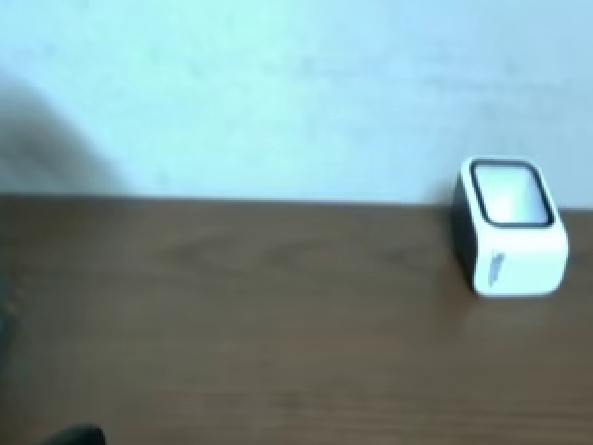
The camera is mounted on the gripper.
depth at the surface at (457, 129): 64.1 centimetres
depth at the surface at (216, 10): 57.4 centimetres
depth at the surface at (4, 74): 60.2 centimetres
depth at the surface at (288, 257): 59.7 centimetres
depth at the surface at (14, 280): 55.3 centimetres
depth at the surface at (430, 389): 46.3 centimetres
Euclidean the surface at (457, 129)–the surface at (216, 10): 25.8 centimetres
